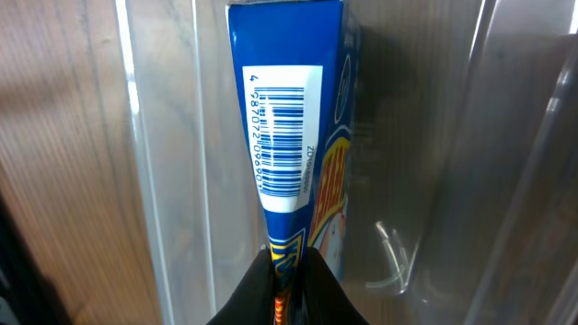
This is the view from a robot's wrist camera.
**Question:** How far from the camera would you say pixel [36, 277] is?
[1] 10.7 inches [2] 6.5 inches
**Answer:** [1] 10.7 inches

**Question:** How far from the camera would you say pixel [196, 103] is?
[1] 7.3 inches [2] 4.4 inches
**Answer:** [1] 7.3 inches

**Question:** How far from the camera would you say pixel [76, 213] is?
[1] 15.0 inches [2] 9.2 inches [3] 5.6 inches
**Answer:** [2] 9.2 inches

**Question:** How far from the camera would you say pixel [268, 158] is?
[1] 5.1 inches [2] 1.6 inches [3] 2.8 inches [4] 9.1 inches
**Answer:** [3] 2.8 inches

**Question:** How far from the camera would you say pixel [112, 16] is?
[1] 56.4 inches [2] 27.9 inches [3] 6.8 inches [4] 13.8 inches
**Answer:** [3] 6.8 inches

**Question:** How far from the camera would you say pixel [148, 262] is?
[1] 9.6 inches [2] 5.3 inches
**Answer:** [1] 9.6 inches

